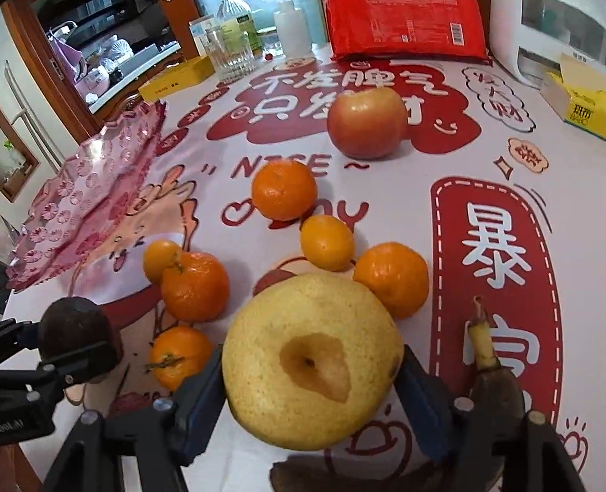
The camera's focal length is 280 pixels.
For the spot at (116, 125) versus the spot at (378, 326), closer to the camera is the spot at (378, 326).
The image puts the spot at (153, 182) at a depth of 0.287 m.
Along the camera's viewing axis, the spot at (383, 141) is 0.197 m out.
